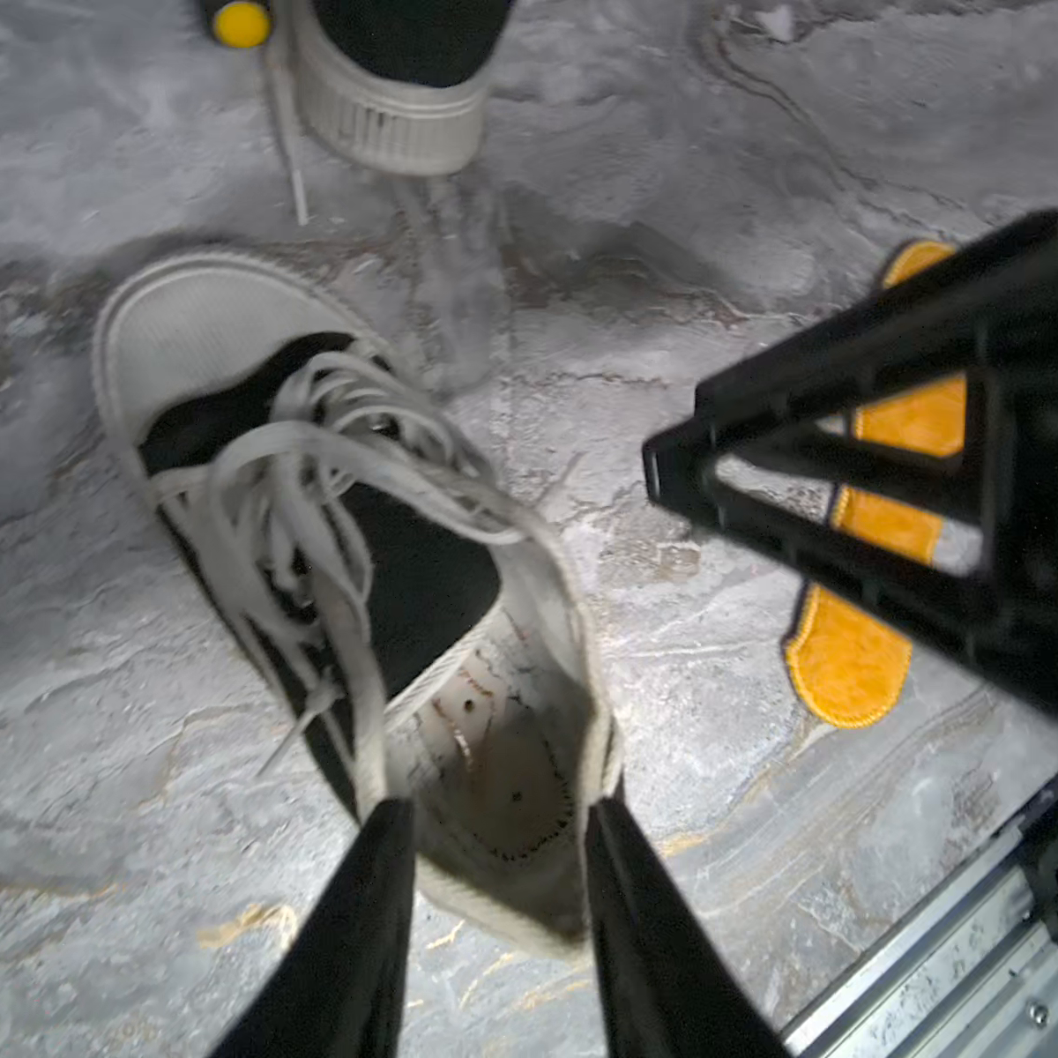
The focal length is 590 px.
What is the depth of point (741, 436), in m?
0.135
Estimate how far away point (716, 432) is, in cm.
13.8
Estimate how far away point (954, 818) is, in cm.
29.1
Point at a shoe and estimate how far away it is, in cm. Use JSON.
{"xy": [391, 60], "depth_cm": 19.2}
